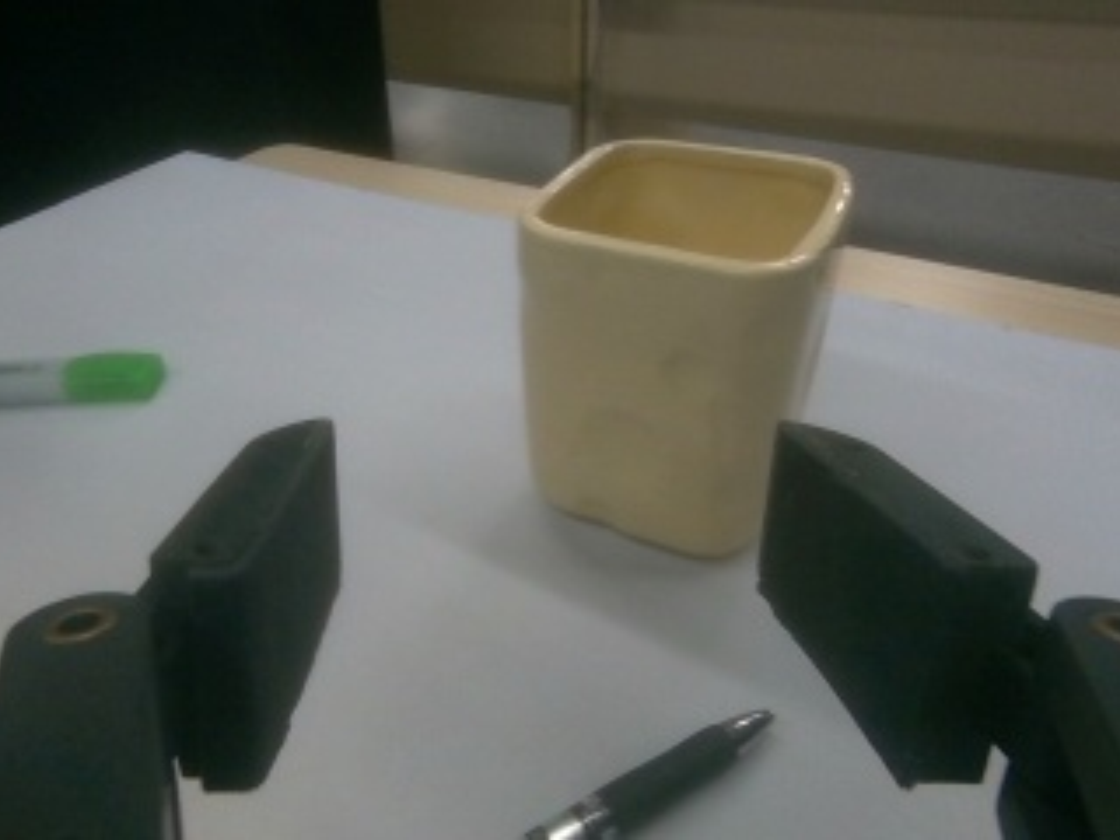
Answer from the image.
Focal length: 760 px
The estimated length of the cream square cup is 0.132 m.
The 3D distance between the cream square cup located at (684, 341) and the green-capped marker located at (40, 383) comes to 0.300 m.
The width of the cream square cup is 0.084 m.
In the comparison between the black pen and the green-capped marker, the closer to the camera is the black pen.
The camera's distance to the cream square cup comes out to 0.206 m.
